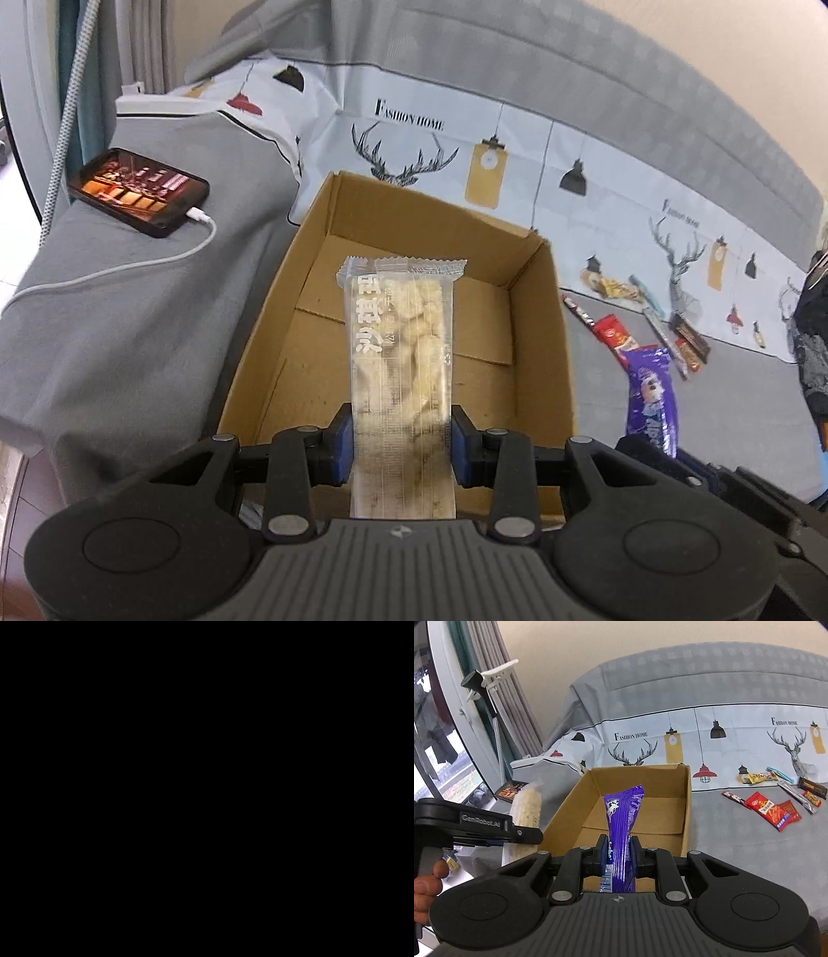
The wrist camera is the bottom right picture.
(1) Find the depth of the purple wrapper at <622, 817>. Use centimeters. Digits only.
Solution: 14.2
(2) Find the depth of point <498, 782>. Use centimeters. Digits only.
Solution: 107.8
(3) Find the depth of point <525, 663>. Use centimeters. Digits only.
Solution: 82.4
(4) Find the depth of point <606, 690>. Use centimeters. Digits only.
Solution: 68.3
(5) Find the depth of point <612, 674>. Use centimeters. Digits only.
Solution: 65.9
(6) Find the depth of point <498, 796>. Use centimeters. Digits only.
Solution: 48.5
